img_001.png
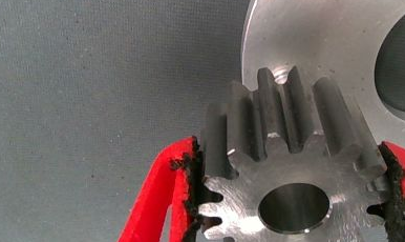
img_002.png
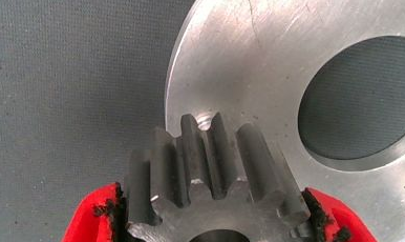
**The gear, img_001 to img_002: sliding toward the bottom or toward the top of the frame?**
toward the bottom

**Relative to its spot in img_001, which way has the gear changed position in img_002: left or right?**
left

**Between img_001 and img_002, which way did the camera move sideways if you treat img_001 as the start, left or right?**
right

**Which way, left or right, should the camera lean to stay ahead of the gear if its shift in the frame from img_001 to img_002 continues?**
left

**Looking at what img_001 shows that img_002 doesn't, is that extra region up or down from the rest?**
down

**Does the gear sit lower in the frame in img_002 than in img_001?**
yes

